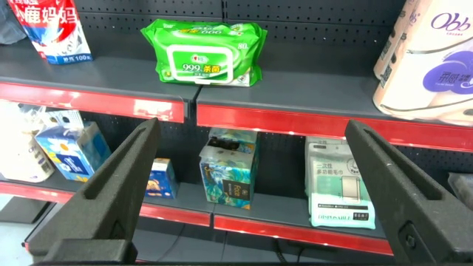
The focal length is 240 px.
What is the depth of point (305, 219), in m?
0.69
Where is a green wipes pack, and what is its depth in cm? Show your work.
Location: (201, 54)
Edges: (154, 50), (258, 55)
Span in pixels = √((258 - 154)² + (55 - 50)²) = 104 px
Actual span ≈ 18.3 cm
Distance from the camera = focal length · actual span / span in pixels = 240 · 18.3 / 104 = 42.2 cm
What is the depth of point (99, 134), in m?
0.72
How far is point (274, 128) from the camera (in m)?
0.43
